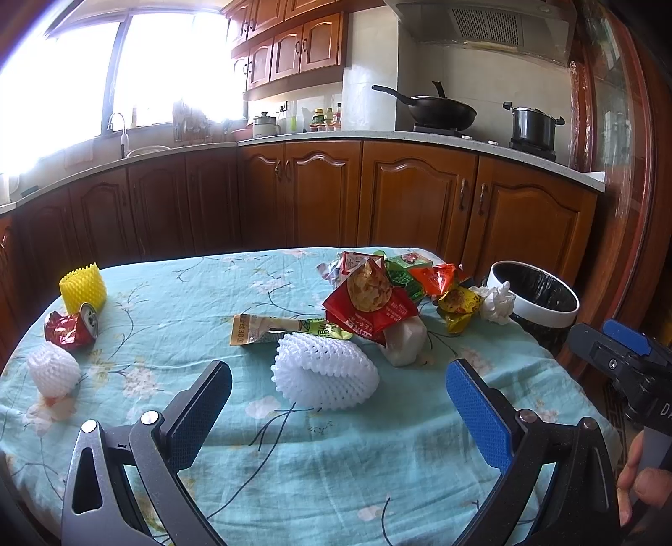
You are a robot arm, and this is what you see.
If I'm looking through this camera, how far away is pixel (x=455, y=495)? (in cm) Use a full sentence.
Pixel (x=455, y=495) sits 12.9 centimetres from the camera.

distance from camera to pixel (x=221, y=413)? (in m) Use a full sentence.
Pixel (x=221, y=413) is at a depth of 0.185 metres.

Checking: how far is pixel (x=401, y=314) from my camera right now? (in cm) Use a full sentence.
In camera coordinates, pixel (x=401, y=314) has a depth of 23.6 centimetres.

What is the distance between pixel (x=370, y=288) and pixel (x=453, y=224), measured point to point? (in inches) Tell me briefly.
Straight-line distance, pixel (x=370, y=288) to pixel (x=453, y=224): 28.3 inches.

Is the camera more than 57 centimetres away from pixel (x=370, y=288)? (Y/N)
N

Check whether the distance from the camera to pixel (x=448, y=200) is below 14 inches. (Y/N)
N

